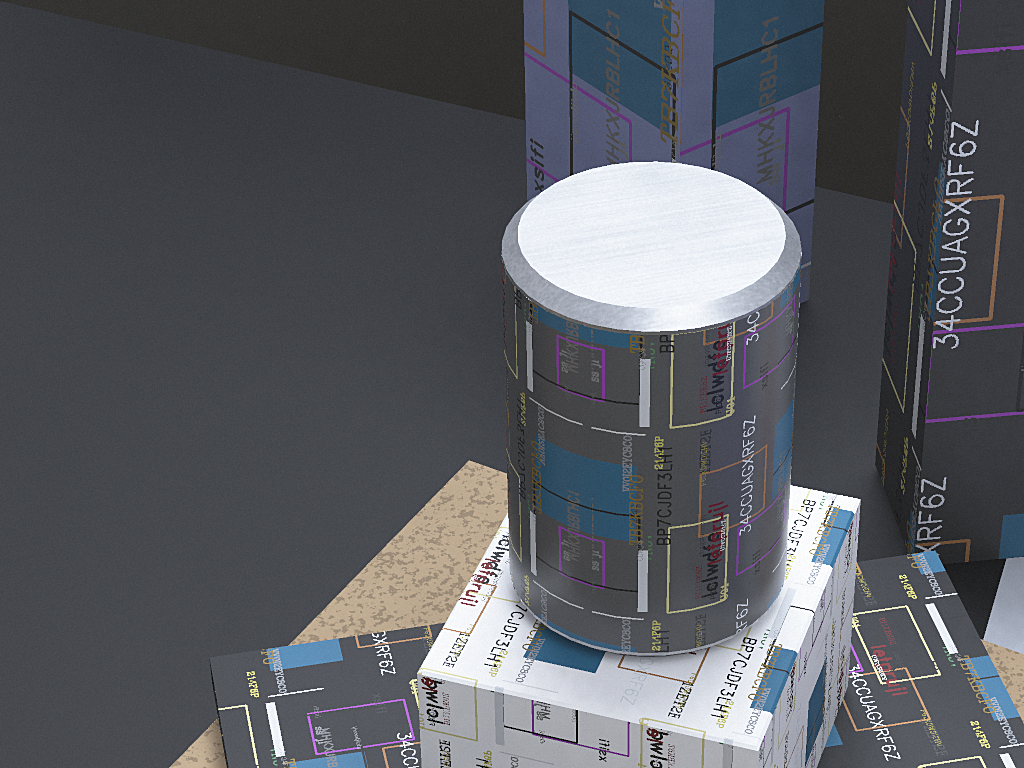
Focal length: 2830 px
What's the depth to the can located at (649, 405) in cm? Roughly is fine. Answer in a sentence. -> I'd estimate 68 centimetres.
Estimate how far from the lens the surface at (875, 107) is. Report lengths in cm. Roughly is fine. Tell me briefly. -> About 147 centimetres.
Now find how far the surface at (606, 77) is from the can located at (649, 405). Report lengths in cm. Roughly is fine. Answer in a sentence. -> My estimate is 39 centimetres.
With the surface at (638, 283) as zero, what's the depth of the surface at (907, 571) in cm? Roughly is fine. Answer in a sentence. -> Depth difference is 19 centimetres.
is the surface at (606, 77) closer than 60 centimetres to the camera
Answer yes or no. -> No.
